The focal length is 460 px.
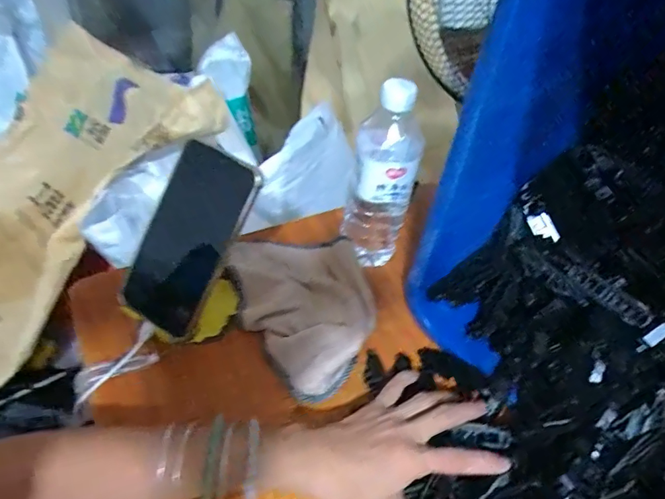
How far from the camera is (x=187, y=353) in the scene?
44.5 centimetres

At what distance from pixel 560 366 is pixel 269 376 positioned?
0.880 ft

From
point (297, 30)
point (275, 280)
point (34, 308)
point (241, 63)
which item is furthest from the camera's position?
point (297, 30)

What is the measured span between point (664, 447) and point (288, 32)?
4.198 feet

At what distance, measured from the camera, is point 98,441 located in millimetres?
306

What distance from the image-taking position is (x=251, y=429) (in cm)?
33.5

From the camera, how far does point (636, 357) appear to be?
395 millimetres

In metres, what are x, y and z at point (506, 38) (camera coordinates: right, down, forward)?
(0.113, -0.137, 0.298)

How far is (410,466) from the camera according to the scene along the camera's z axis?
1.076ft

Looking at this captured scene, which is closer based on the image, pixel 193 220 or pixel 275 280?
pixel 193 220

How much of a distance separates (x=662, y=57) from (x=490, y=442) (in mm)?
341

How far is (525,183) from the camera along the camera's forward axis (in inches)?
18.37

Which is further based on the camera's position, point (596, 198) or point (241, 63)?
point (241, 63)

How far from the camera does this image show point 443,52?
61.8 cm

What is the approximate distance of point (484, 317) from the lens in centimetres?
46.4

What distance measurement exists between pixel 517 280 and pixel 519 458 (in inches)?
6.74

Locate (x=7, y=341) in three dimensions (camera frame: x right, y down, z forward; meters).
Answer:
(-0.469, 0.133, 0.661)

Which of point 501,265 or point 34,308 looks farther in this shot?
point 34,308

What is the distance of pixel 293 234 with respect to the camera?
0.585 metres

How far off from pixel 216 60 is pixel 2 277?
62.3 centimetres

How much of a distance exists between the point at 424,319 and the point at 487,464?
0.488 ft

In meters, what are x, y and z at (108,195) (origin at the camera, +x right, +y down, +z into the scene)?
(-0.330, -0.079, 0.675)

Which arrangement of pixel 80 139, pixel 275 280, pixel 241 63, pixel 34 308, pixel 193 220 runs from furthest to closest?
1. pixel 241 63
2. pixel 80 139
3. pixel 34 308
4. pixel 275 280
5. pixel 193 220
